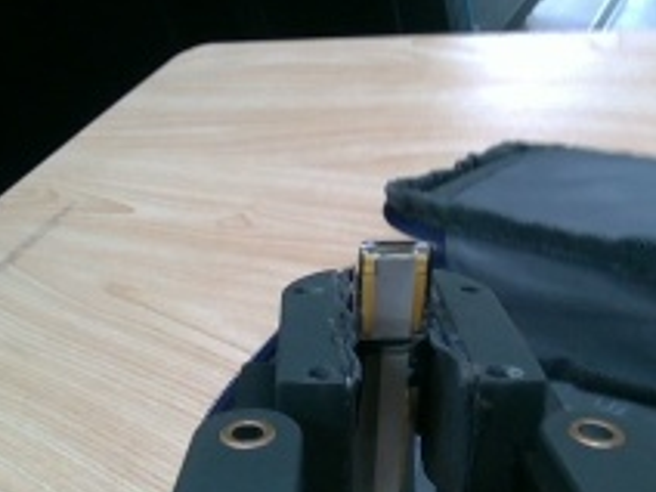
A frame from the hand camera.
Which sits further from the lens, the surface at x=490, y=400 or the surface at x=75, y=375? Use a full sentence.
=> Comparing the surface at x=490, y=400 and the surface at x=75, y=375, the more distant object is the surface at x=75, y=375.
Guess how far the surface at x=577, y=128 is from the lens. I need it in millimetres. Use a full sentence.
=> From where the picture was taken, the surface at x=577, y=128 is about 310 mm away.
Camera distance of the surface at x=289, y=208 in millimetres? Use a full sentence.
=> Seen from the camera, the surface at x=289, y=208 lies at a depth of 329 mm.
